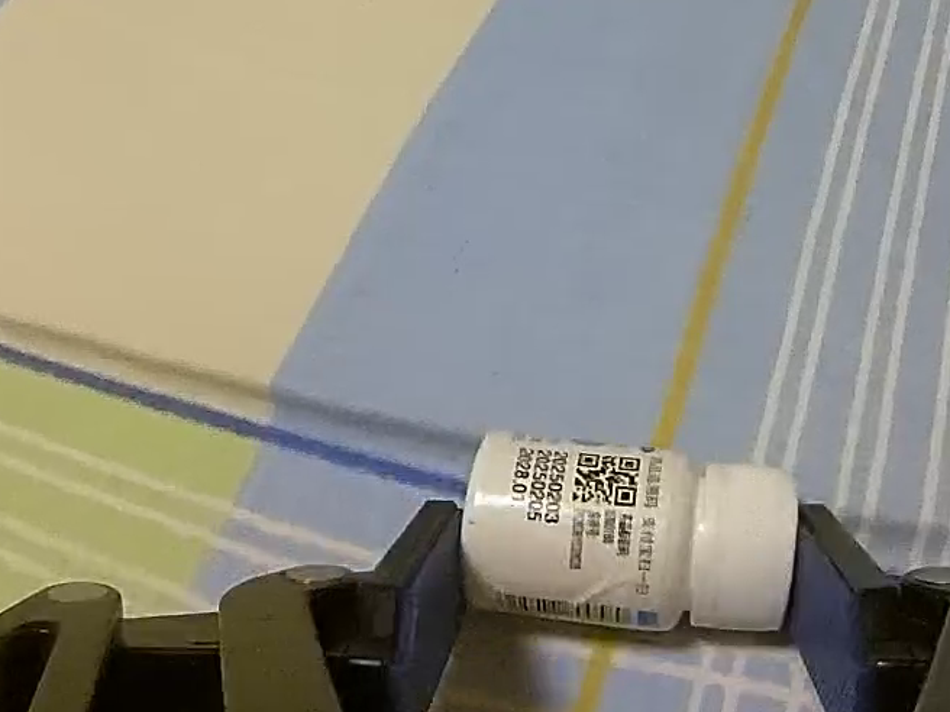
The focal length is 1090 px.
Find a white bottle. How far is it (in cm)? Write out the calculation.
Pixel: (574, 531)
Endpoints: (619, 626), (638, 449)
Size in pixels = sqrt((638 - 619)**2 + (626 - 449)**2) = 178 px
Real size ~ 2.6 cm
Depth = focal length * real size / size in pixels = 1090 * 2.6 / 178 = 15.9 cm
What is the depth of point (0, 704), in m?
0.07
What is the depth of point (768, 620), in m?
0.15
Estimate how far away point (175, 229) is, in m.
0.21
